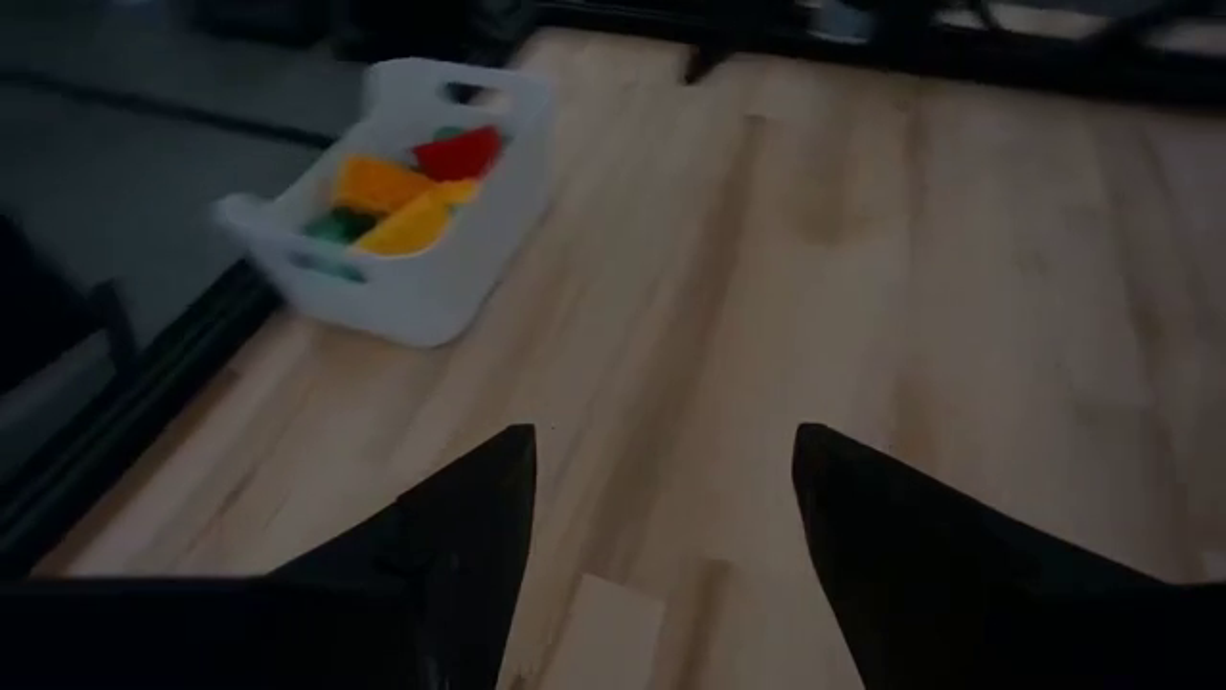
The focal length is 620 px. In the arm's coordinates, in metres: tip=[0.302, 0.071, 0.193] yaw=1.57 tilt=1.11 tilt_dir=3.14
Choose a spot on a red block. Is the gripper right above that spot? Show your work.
Red block: at (453, 160)
Going straight down, the gripper lands: below the image
Offset right in the image ~ -0.126 m
Offset up in the image ~ 0.341 m
Image right, in the arm's axes = (cos(yaw), sin(yaw)) = (cos(1.57), sin(1.57)) = (0.001, 1.000)
Image up, in the arm's axes = (-sin(yaw), cos(yaw)) = (-1.000, 0.001)
Move = offset right * image right + offset up * image up = -0.126 * (0.001, 1.000) + 0.341 * (-1.000, 0.001) = (-0.341, -0.126) m
Target = tip + move = (0.302, 0.071) + (-0.341, -0.126) = (-0.039, -0.055) m
Distance to move = sqrt((-0.341)**2 + (-0.126)**2) = 0.364 m
Lined up (within 0.02 m)? 0.364 >= 0.02, so no
